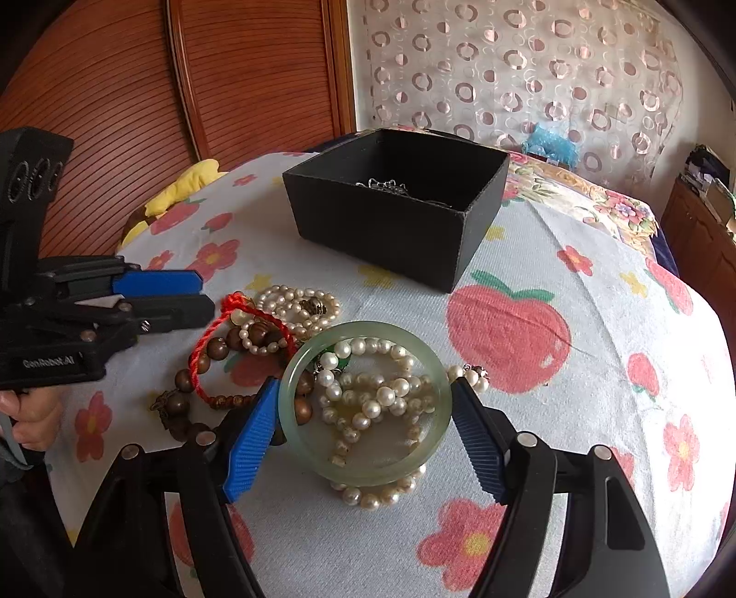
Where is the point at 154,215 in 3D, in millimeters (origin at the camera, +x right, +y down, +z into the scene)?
(-462, -206, 466)

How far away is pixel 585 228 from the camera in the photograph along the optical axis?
0.209 meters

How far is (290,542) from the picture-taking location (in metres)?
0.085

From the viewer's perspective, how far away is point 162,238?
25.5 cm

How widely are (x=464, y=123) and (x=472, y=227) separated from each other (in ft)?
6.652

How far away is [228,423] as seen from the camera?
0.262 ft

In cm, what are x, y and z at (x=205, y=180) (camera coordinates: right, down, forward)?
(-35.2, -28.4, 50.0)

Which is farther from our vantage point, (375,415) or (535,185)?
(535,185)

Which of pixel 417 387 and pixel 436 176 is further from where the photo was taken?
pixel 436 176

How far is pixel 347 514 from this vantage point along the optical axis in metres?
0.094

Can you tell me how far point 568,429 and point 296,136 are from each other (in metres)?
1.233

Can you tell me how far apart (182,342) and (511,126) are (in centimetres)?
209.8

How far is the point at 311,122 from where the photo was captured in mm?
1010

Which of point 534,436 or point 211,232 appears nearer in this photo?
point 534,436

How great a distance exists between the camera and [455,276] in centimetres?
15.5

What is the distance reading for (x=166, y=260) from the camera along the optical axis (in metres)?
0.222

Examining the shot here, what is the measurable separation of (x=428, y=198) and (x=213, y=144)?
82.9 centimetres

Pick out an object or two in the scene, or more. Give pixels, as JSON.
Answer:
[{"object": "wooden headboard", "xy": [138, 83]}, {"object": "pale green jade bangle", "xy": [364, 405]}]
